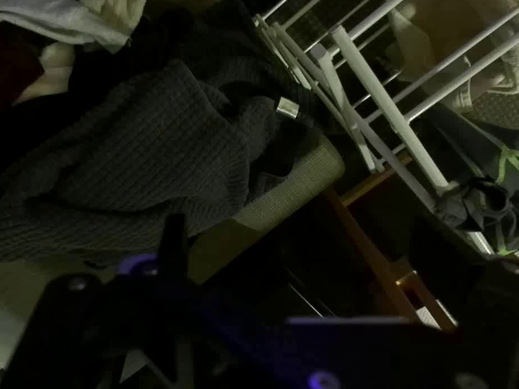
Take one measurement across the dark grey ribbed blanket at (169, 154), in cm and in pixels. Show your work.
Physical span ≈ 60.9 cm
Edge pixels: (41, 256), (282, 67)
Span in the image = sqrt((282 - 41)^2 + (256 - 67)^2) = 306 px
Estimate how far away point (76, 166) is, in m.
0.625
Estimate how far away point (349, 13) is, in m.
1.207
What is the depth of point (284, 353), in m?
0.075
